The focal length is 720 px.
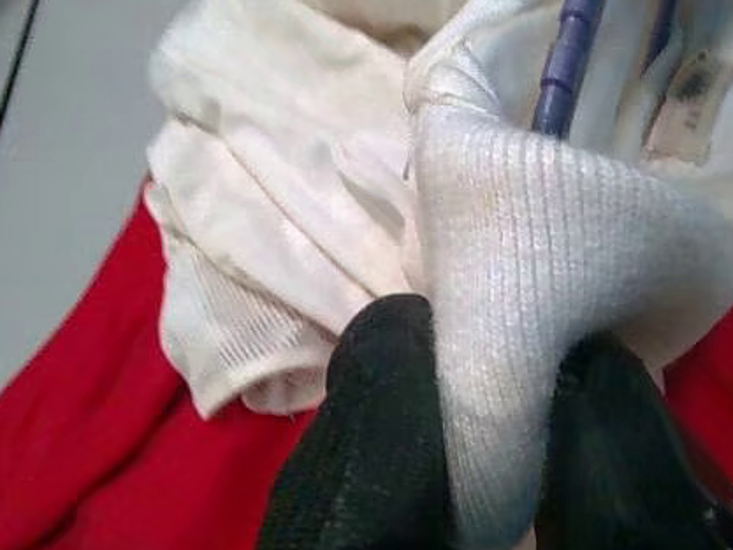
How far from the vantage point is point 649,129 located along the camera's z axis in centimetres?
18.4

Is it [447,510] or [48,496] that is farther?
[48,496]

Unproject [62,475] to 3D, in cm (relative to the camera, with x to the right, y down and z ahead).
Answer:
(-15.1, 10.0, 36.4)

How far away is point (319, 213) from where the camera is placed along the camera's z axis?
26.7 cm

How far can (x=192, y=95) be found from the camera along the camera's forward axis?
0.33m

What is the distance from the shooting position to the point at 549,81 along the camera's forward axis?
8.8cm

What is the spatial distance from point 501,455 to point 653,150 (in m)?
0.14

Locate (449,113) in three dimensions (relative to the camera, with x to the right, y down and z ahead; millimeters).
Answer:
(9, -17, 75)

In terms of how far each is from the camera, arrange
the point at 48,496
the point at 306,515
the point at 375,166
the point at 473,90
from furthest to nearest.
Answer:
the point at 48,496
the point at 375,166
the point at 473,90
the point at 306,515

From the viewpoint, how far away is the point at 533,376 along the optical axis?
6.4cm

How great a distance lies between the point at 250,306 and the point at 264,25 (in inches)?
4.84

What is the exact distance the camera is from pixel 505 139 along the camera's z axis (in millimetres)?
67

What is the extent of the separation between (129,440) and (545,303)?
318 millimetres

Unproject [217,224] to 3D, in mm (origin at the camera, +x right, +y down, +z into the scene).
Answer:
(-61, -20, 297)

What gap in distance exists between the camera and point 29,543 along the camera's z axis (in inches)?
14.58

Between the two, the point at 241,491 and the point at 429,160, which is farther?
the point at 241,491

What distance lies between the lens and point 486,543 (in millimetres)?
66

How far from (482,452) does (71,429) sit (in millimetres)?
359

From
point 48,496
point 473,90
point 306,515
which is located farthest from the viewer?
point 48,496

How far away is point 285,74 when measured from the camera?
294 millimetres

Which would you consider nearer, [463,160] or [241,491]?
[463,160]
